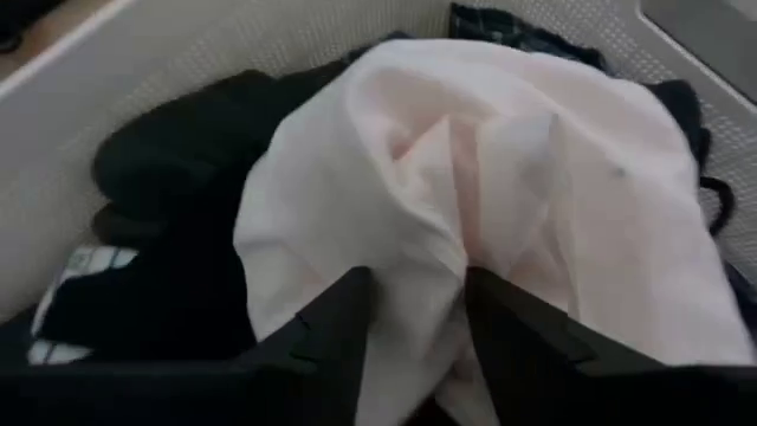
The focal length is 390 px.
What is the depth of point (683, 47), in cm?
18.3
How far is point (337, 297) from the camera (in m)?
0.08
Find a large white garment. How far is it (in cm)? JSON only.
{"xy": [474, 154], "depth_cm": 9.5}
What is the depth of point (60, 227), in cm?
17.6
